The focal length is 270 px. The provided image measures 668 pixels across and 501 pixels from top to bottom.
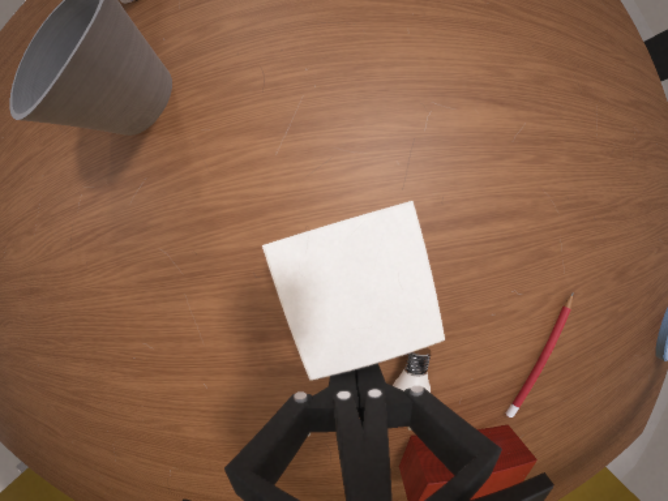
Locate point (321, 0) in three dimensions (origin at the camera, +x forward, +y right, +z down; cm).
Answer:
(13.6, -0.9, -17.5)

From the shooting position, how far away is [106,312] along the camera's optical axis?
156 mm

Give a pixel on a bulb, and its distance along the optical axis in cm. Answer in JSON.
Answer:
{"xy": [415, 371], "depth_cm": 14.0}

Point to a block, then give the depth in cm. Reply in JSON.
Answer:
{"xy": [356, 291], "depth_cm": 9.6}

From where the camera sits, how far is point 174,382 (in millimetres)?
161

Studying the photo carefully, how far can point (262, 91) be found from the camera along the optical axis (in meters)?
0.143

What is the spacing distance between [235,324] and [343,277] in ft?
0.309

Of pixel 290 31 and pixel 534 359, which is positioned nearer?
pixel 290 31

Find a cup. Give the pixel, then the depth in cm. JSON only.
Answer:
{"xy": [102, 84], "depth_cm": 8.0}

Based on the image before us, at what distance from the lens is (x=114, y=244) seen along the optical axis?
151 millimetres

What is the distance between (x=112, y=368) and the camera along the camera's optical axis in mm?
161

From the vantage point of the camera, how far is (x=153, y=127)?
14.4 centimetres

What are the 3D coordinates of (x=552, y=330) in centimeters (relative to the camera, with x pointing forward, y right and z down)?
(15.5, 16.6, 6.1)

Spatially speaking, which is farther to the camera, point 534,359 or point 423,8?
point 534,359

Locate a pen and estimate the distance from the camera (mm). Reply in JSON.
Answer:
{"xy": [542, 358], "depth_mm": 154}

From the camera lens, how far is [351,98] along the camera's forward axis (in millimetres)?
144

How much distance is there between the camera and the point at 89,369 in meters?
0.162

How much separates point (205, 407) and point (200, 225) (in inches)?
5.17

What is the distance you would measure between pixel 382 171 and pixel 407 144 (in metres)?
0.023

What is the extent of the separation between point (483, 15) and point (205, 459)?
1.411 feet
